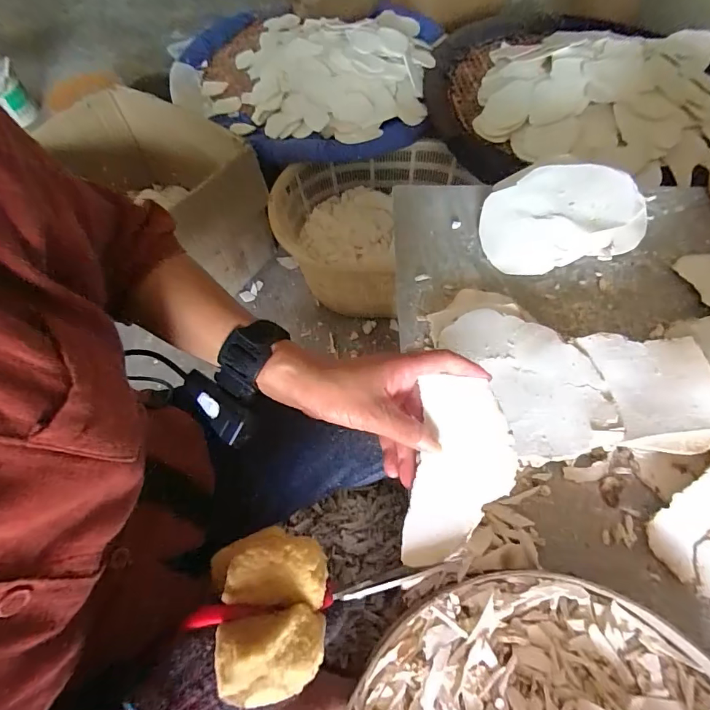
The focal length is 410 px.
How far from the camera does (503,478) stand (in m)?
0.316

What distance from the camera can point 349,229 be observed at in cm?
116.3

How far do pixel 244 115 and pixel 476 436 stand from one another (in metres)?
1.198

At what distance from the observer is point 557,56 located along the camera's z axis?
992 millimetres

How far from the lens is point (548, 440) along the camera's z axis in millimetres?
382

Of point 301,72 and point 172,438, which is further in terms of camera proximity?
point 301,72

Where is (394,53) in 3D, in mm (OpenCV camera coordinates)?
(108, -816, 1084)

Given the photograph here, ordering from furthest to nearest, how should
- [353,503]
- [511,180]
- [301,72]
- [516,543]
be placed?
1. [301,72]
2. [353,503]
3. [511,180]
4. [516,543]

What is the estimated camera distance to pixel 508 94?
1.049 m

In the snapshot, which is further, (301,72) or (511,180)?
(301,72)

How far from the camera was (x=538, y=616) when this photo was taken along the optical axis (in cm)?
32.9

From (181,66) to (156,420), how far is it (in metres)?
1.393

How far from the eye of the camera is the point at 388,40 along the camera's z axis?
1.103 meters

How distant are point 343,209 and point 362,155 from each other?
0.500ft

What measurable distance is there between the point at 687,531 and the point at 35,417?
1.568 feet

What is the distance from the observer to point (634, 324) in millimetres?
474

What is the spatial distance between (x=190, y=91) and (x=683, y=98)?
1.330m

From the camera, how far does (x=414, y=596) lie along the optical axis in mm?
351

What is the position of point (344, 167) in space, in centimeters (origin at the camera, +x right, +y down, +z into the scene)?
(-2.7, -51.6, 111.7)

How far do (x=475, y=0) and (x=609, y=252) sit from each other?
1.582 meters

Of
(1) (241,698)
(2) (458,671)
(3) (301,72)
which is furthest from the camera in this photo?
(3) (301,72)

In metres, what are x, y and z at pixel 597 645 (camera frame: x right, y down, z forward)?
(0.181, 0.217, 0.317)
